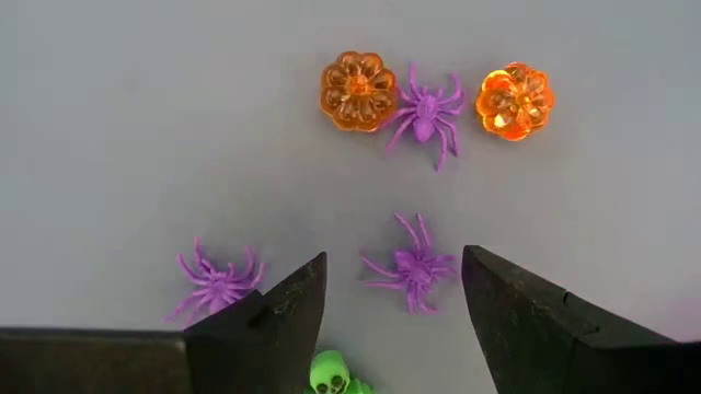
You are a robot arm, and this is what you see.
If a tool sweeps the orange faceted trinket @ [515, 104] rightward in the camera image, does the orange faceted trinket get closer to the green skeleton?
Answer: No
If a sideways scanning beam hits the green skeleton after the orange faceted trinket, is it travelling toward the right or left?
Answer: Left
